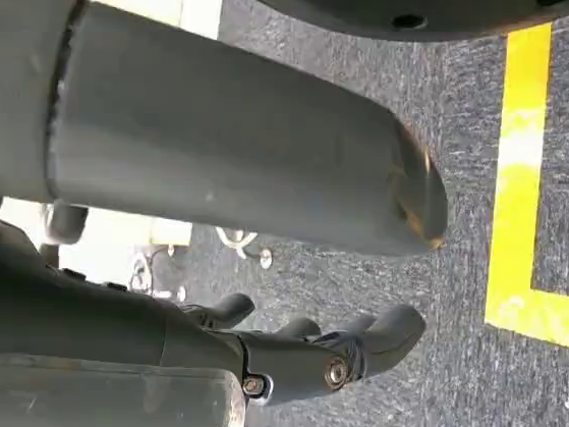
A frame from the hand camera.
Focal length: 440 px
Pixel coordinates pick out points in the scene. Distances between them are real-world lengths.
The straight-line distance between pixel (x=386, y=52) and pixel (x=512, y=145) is 31.6cm.
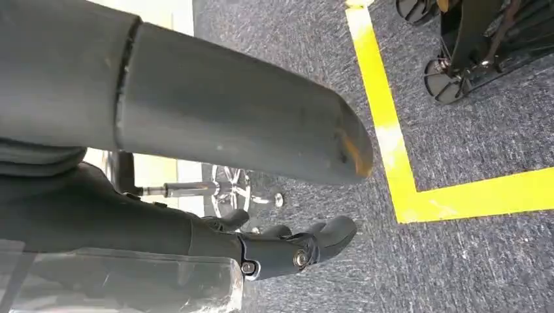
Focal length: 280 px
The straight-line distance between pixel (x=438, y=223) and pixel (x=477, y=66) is 28.6cm.
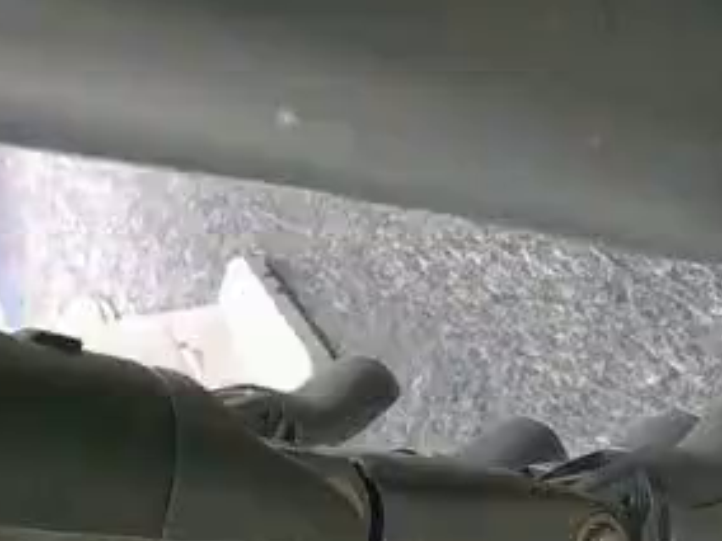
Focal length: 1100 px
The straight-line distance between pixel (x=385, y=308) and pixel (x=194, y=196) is 47.5cm.
